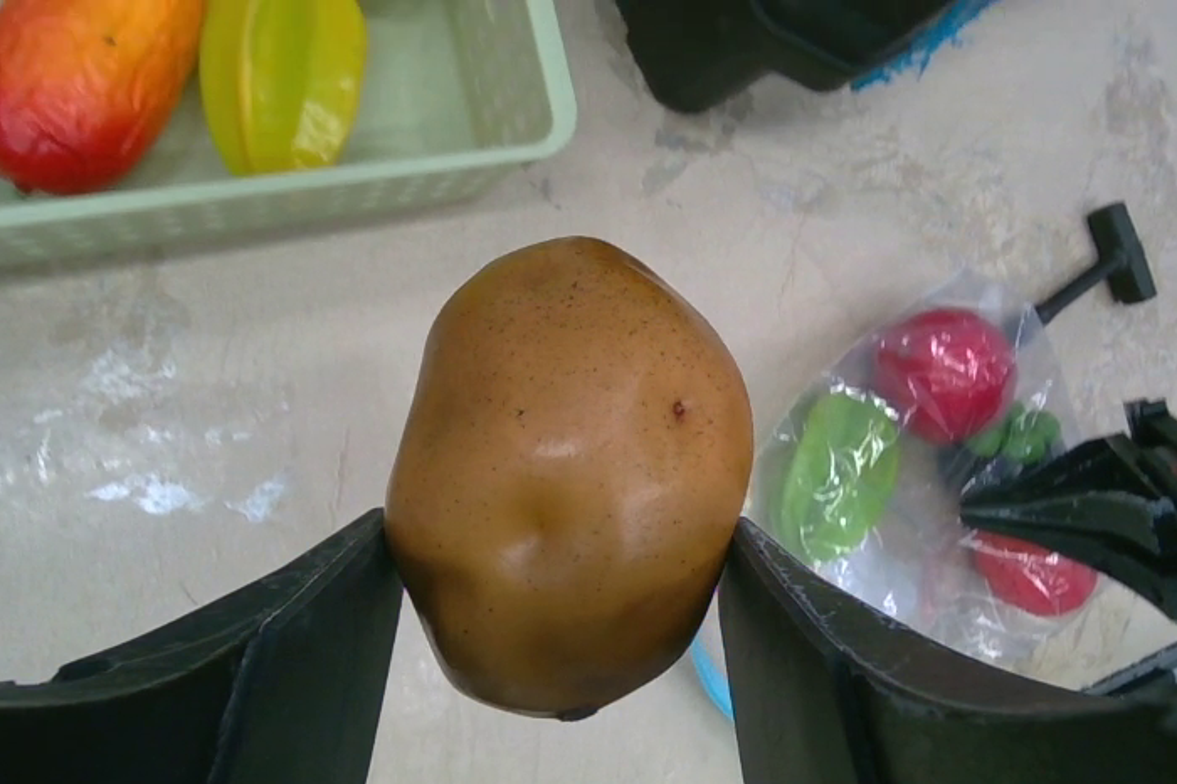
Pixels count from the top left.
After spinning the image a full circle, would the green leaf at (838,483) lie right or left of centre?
right
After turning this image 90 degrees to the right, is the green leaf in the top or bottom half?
bottom
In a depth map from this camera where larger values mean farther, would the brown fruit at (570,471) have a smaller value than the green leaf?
yes
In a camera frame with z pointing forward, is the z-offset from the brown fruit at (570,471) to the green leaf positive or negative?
positive
